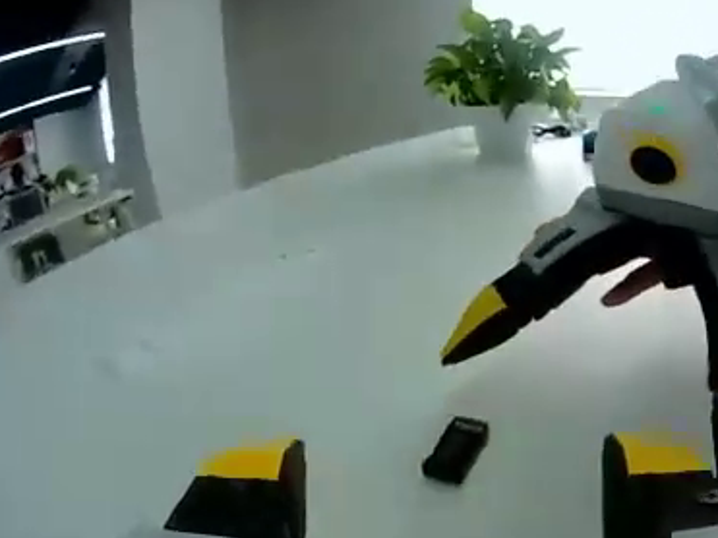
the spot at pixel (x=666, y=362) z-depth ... 8 in.
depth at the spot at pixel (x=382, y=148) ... 53 in.
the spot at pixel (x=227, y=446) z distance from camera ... 9 in.
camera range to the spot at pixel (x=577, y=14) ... 65 in.
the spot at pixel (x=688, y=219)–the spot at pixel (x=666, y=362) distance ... 4 in.
